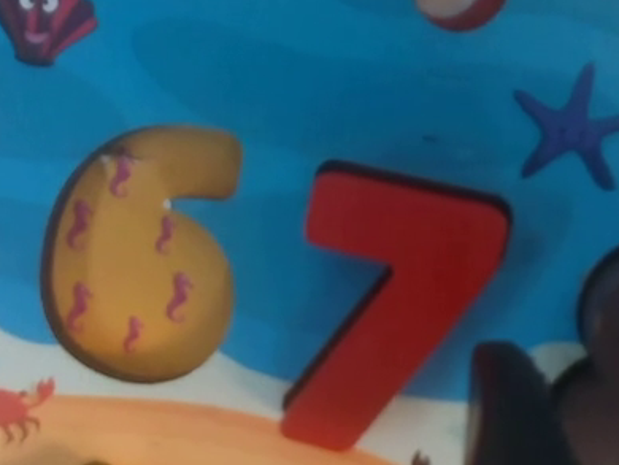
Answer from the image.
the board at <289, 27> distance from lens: 5.3 in
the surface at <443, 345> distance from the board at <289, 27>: 2.0 in
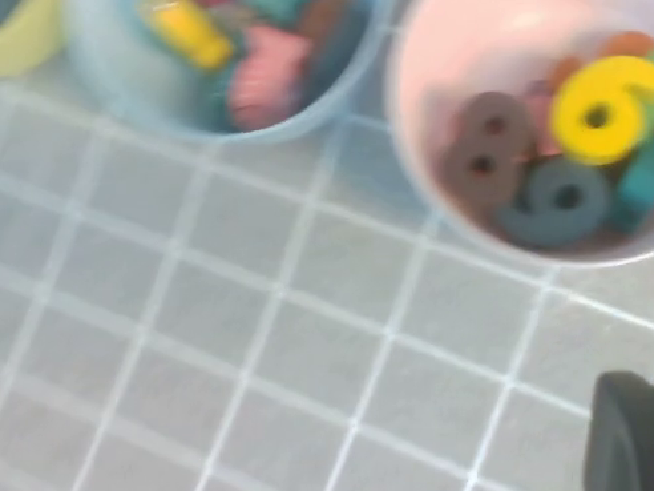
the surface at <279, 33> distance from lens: 11.8 in
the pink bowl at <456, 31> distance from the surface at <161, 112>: 4.4 in
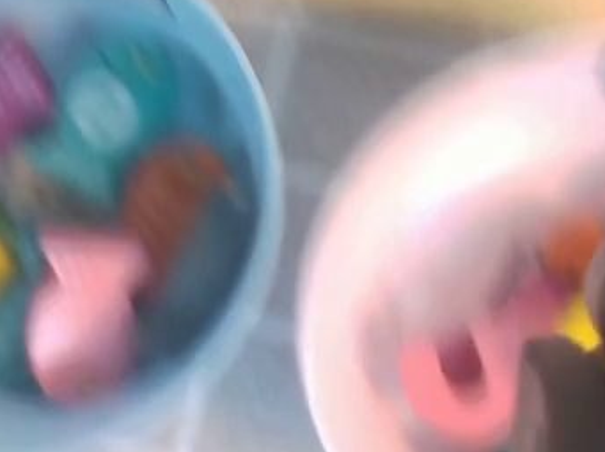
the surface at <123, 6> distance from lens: 9.6 in
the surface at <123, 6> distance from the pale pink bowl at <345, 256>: 3.1 in
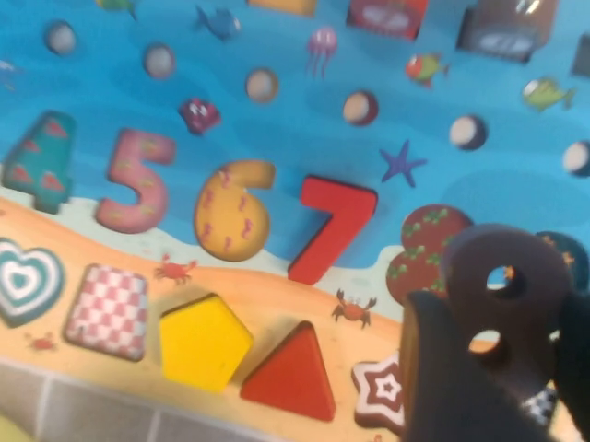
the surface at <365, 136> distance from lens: 8.0 in
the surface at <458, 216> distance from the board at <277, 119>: 2.9 in
